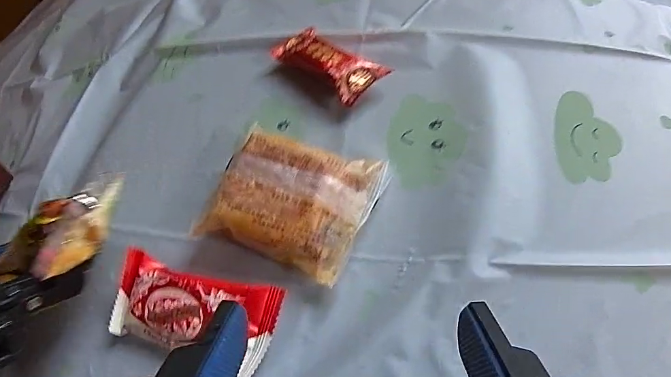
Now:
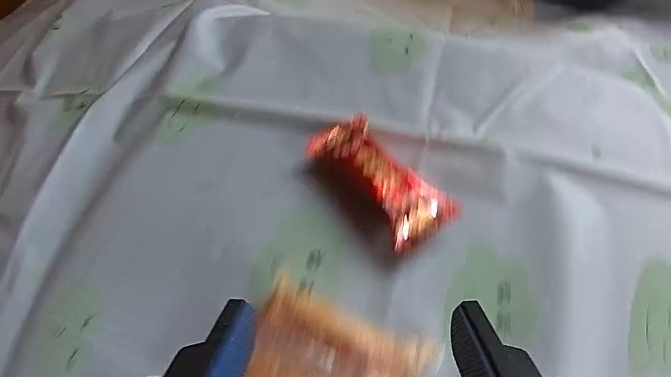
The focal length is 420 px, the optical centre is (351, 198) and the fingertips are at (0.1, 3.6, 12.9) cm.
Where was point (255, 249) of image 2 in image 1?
[236, 129]
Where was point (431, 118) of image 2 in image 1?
[367, 23]
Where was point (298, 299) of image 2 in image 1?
[268, 136]
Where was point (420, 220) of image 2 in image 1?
[360, 81]
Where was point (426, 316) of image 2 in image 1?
[372, 145]
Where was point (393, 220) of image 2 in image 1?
[339, 83]
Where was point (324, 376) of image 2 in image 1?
[290, 184]
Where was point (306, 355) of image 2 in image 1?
[275, 171]
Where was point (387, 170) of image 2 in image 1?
[331, 53]
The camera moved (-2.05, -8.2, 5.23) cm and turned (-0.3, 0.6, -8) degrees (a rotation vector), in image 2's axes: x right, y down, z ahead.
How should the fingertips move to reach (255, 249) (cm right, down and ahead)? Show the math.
In image 1: (236, 129)
Lens distortion: small
Corrected for the turn = (236, 129) rotated by (0.3, -0.6, 8) degrees = (242, 111)
Shift in y = 111 − 249 = -138 px
Pixels from centre = 111 − 198 = -87 px
Depth = (focal length × move down − pixels from centre × move ahead) / shift = (420 × (-8.2) − (-87) × 5.23) / (-138) = (-3444 − (-455.01)) / (-138) = -2988.99 / (-138) = 21.7 cm
Right of the camera ≈ -5.1 cm
Down from the camera ≈ 2.7 cm
Offset = (right, down, depth) − fingertips = (-5.1, 2.7, 21.7) − (0.1, 3.6, 12.9) = (-5.2, -0.9, 8.8) cm
Between the fingers? no
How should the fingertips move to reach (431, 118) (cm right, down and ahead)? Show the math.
In image 1: (367, 23)
Lens distortion: too large to triangulate
Depth ≈ 24.2 cm
Right of the camera = (x − centre x) × depth / focal length = (431 − 351) × 24.2 / 420 = 4.6 cm
Down from the camera = (y − centre y) × depth / focal length = (118 − 198) × 24.2 / 420 = -4.6 cm
Offset = (right, down, depth) − fingertips = (4.6, -4.6, 24.2) − (0.1, 3.6, 12.9) = (4.5, -8.2, 11.3) cm
Between the fingers? no
